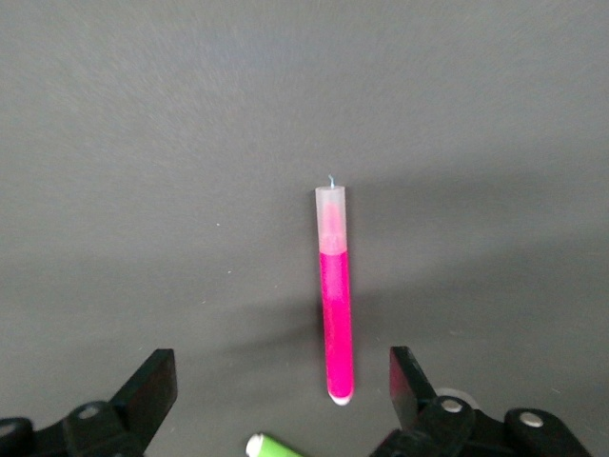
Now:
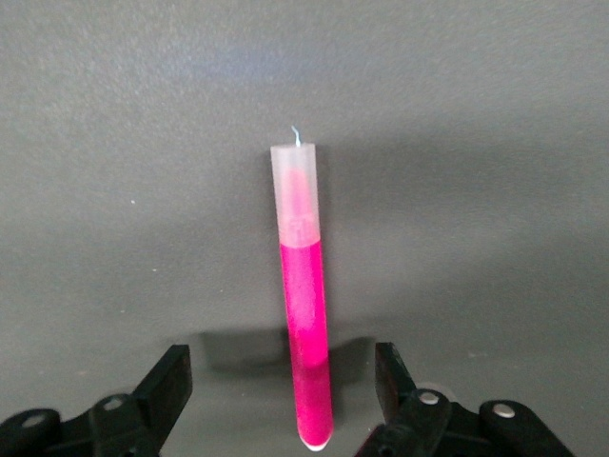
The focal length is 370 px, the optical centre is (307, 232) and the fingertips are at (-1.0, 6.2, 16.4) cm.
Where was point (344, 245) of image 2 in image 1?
[367, 248]
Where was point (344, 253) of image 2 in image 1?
[366, 254]
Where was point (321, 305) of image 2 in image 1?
[348, 291]
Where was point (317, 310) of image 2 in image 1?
[344, 298]
